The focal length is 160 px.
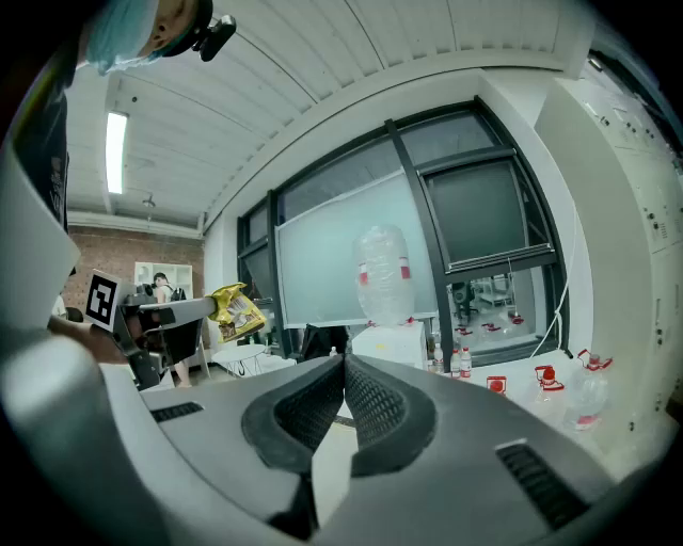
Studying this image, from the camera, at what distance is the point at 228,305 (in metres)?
0.192

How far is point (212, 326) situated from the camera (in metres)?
2.544

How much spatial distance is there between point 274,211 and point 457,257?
2227 mm

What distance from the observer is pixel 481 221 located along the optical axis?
100.2 centimetres

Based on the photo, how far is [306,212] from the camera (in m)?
1.812

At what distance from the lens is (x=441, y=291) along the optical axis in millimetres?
1049

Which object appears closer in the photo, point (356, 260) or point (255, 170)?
point (356, 260)

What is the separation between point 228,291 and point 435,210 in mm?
1425

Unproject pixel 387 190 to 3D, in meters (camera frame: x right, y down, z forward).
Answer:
(0.399, -0.754, 1.358)

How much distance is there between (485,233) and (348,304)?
130.8cm

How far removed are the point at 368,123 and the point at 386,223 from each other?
3.761 feet

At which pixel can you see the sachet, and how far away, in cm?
(237, 310), 19.6 cm

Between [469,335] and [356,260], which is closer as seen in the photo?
[356,260]

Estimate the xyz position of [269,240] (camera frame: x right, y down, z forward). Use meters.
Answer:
(-0.983, -0.424, 1.990)

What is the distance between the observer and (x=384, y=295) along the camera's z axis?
0.675 m

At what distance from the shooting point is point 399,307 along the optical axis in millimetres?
669

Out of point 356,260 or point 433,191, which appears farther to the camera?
point 433,191

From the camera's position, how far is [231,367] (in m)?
1.986
